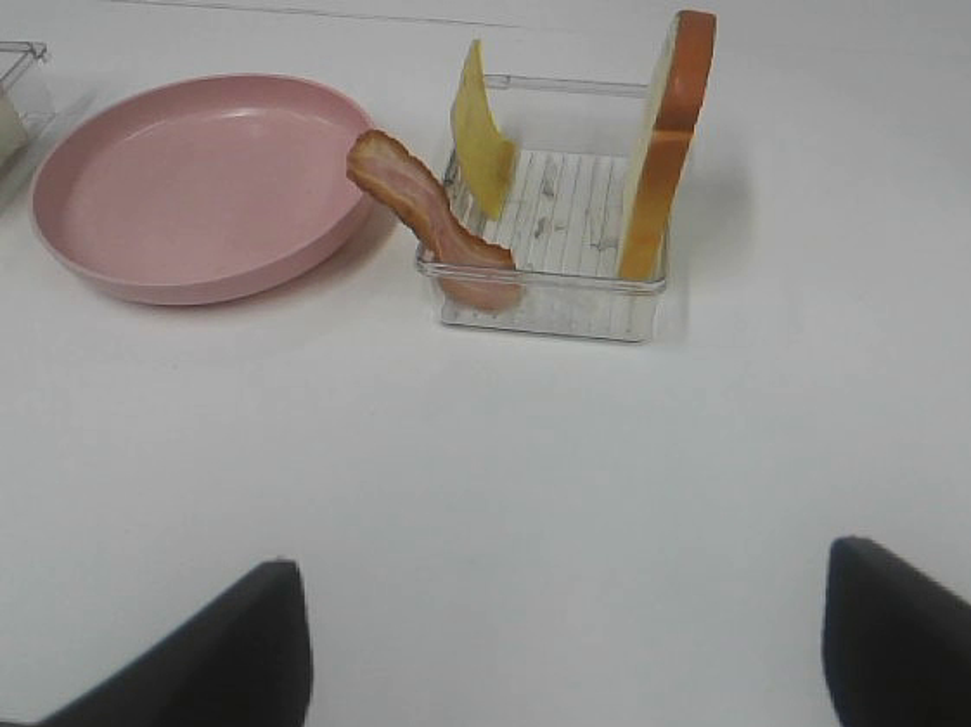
**If the robot visits the slice at x=679, y=82 first and then the bacon at x=383, y=168, which way does it travel between them, right or left?
a) right
b) left**
b) left

**Which side of the slice at x=679, y=82 would you tap to send it away from the middle of the picture, right or left?
a) left
b) right**
a) left

